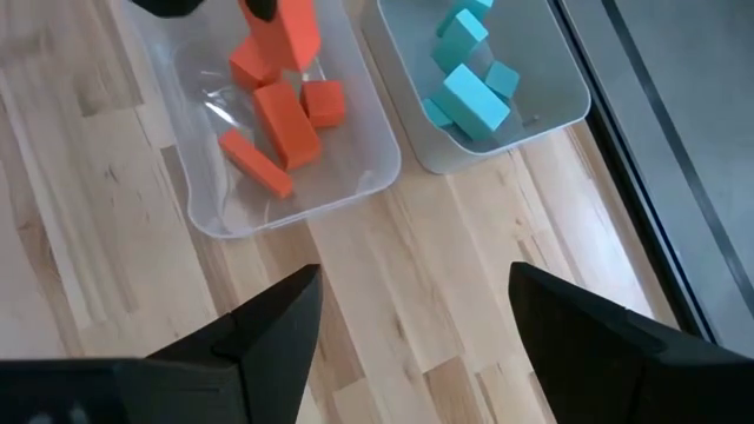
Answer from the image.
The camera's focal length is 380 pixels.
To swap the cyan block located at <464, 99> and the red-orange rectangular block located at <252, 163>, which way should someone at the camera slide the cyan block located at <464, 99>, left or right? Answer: left
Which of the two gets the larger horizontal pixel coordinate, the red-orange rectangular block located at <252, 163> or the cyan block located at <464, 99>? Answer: the cyan block
